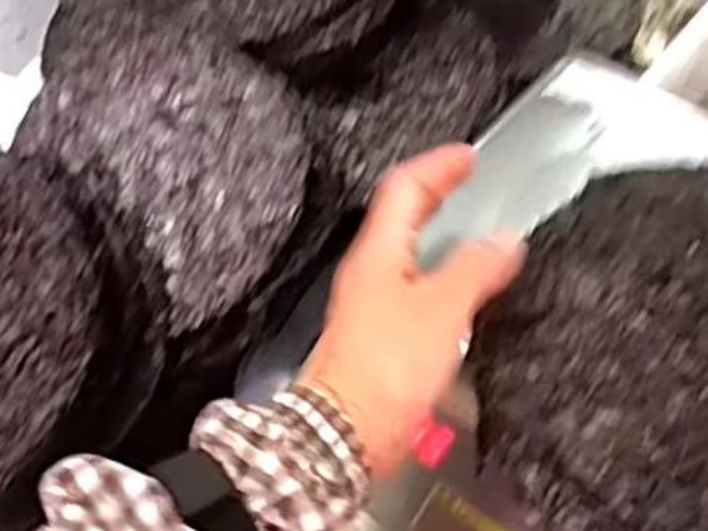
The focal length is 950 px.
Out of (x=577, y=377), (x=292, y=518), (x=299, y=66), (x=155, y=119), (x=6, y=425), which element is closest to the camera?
(x=292, y=518)

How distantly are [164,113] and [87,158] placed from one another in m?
0.06

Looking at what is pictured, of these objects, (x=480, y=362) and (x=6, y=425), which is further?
(x=6, y=425)

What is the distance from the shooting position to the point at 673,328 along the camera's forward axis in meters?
0.42

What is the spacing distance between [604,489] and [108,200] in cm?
34.3

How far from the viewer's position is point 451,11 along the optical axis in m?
0.70

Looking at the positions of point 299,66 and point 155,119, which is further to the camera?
point 299,66

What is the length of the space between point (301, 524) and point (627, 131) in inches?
13.31

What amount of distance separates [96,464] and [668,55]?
0.65 m

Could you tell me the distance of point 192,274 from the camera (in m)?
0.57

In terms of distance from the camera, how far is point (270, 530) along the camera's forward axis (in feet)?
1.13

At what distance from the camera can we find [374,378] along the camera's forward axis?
376 mm

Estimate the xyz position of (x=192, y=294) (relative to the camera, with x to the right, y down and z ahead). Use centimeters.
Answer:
(-9.7, 1.7, 57.2)

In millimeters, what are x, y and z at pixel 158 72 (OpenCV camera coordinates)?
(-126, -124, 599)

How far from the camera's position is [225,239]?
57.3 cm

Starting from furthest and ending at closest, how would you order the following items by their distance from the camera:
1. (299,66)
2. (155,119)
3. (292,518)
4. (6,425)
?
(299,66), (155,119), (6,425), (292,518)

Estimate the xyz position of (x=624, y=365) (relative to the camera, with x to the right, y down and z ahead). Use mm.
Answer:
(117, 43, 416)

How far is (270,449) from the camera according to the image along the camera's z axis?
1.132 ft

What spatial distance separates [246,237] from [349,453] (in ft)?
0.77

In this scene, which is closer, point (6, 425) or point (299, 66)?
point (6, 425)

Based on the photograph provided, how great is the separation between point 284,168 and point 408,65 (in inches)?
6.35

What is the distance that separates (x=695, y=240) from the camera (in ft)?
1.48

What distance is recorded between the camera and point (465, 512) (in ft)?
1.67
